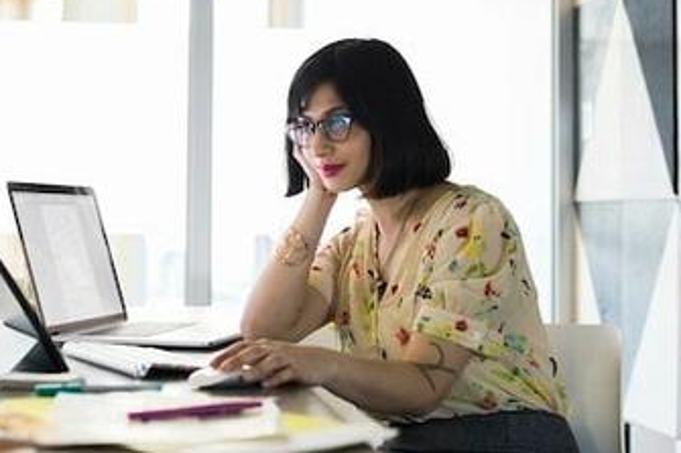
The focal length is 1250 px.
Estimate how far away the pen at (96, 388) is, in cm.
144.5
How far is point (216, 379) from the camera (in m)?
1.483
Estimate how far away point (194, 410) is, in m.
1.182
